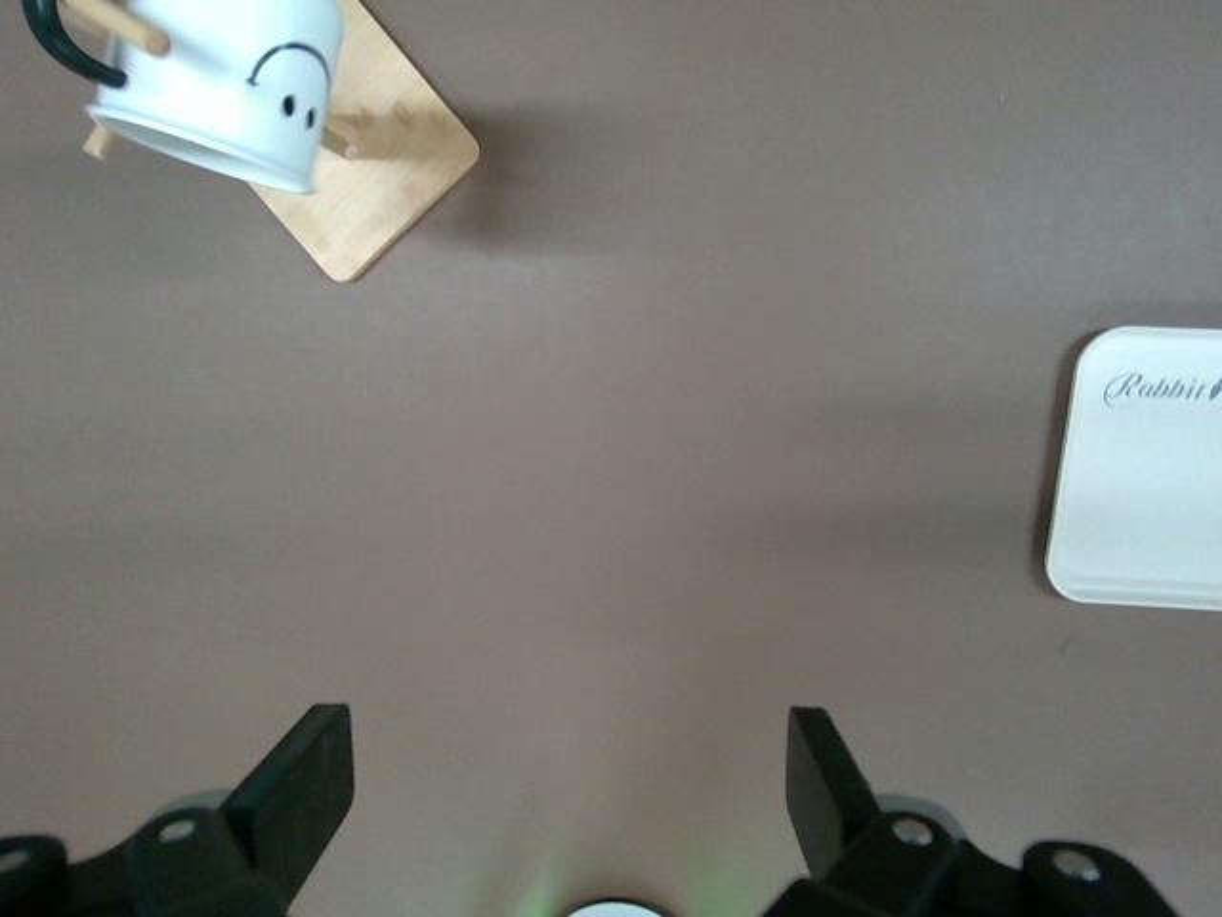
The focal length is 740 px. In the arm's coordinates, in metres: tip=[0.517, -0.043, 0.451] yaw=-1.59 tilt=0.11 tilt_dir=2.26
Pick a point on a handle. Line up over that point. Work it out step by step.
Handle: pixel (69, 56)
Going straight down, the gripper lands at: (650, 453)
Offset right in the picture ≈ -0.218 m
Offset up in the picture ≈ 0.207 m
Picture right, in the arm's axes = (cos(yaw), sin(yaw)) = (cos(-1.59), sin(-1.59)) = (-0.019, -1.000)
Picture up, in the arm's axes = (-sin(yaw), cos(yaw)) = (1.000, -0.019)
Move = offset right * picture right + offset up * picture up = -0.218 * (-0.019, -1.000) + 0.207 * (1.000, -0.019) = (0.211, 0.214) m
Target = tip + move = (0.517, -0.043) + (0.211, 0.214) = (0.728, 0.171) m
Length of the move = sqrt(0.211^2 + 0.214^2) = 0.301 m
Already lined up (within 0.02 m)? 0.301 >= 0.02, so no
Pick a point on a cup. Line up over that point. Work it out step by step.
Cup: pixel (231, 104)
Going straight down, the gripper lands at: (650, 453)
Offset right in the picture ≈ -0.165 m
Offset up in the picture ≈ 0.193 m
Picture right, in the arm's axes = (cos(yaw), sin(yaw)) = (cos(-1.59), sin(-1.59)) = (-0.019, -1.000)
Picture up, in the arm's axes = (-sin(yaw), cos(yaw)) = (1.000, -0.019)
Move = offset right * picture right + offset up * picture up = -0.165 * (-0.019, -1.000) + 0.193 * (1.000, -0.019) = (0.196, 0.161) m
Target = tip + move = (0.517, -0.043) + (0.196, 0.161) = (0.713, 0.118) m
Length of the move = sqrt(0.196^2 + 0.161^2) = 0.254 m
Already lined up (within 0.02 m)? 0.254 >= 0.02, so no
